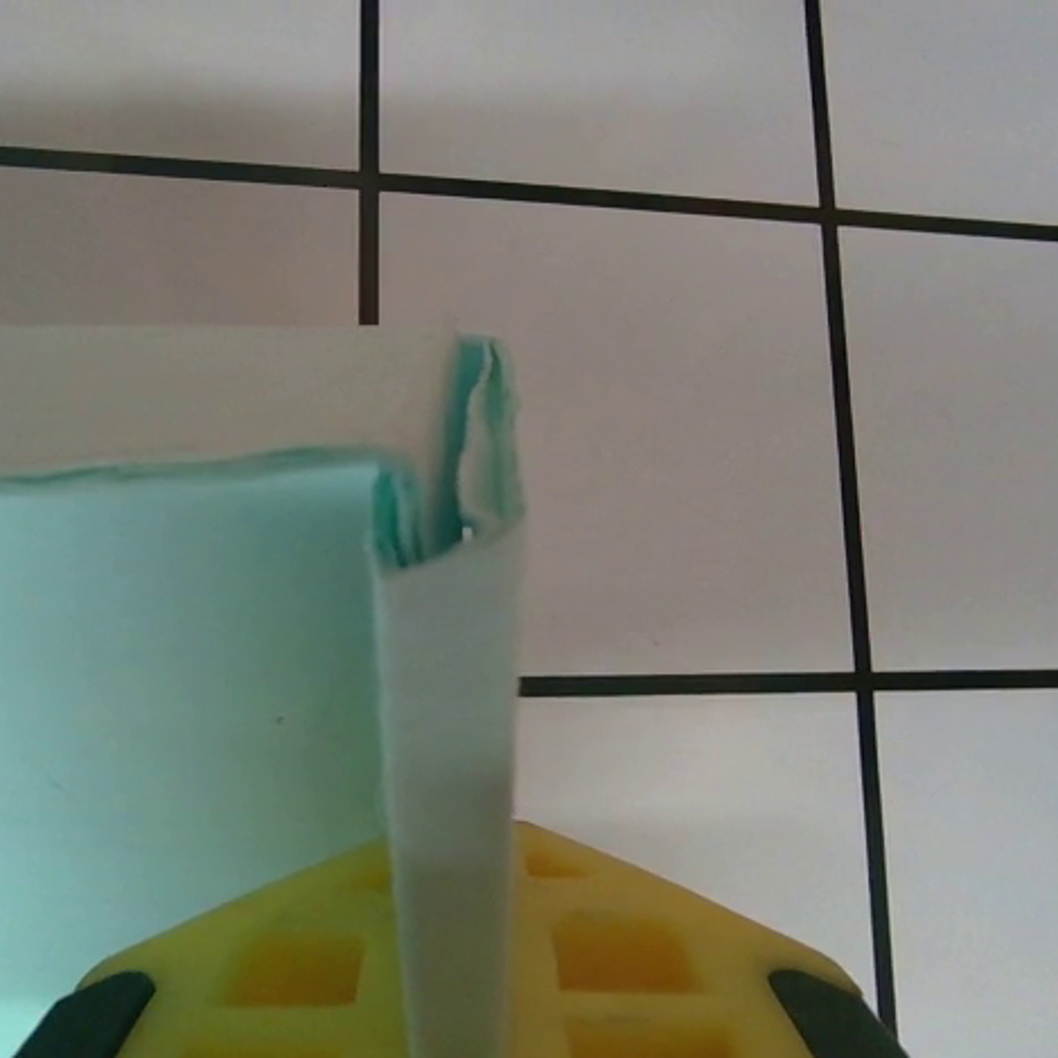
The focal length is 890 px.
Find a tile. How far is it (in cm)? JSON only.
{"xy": [664, 337], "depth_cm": 18.3}
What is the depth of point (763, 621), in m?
0.178
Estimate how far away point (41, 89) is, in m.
0.170
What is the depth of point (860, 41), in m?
0.200
